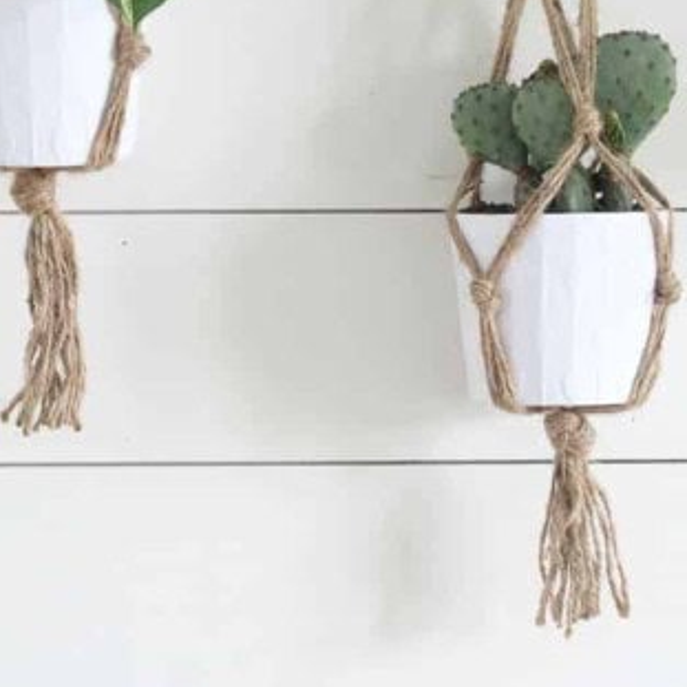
Query: The white ceramic pot seen at (564,305) — depth in meters?
Result: approx. 1.62 metres
Query: Judge whether the surface at (89,568) lies more than 4 metres away from the camera. (yes/no)
Result: no
Query: How far away does the rope tassel seen at (49,312) sit from the point where this was shot in meters?
Result: approx. 1.69 metres
Query: Is the surface at (648,442) more distant from the camera than 3.3 metres? (yes/no)
Result: no
Query: How far back from the lens is the surface at (630,524) in meters?
Result: approx. 1.77 metres
Query: For this image, is the cactus plant seen at (551,113) less than 3 metres away from the camera? (yes/no)
Result: yes
